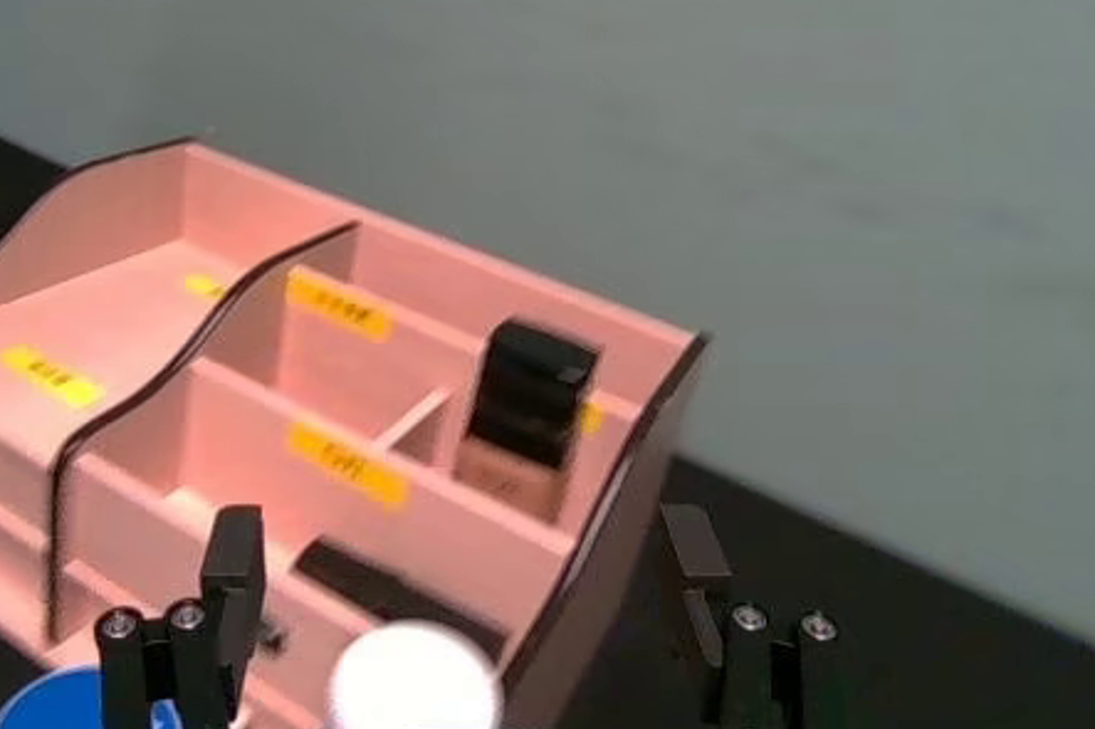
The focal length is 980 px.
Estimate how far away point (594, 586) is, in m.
0.337
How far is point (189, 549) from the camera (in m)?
0.312
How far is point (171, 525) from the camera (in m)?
0.313
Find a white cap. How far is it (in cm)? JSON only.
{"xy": [411, 680], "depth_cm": 20.1}
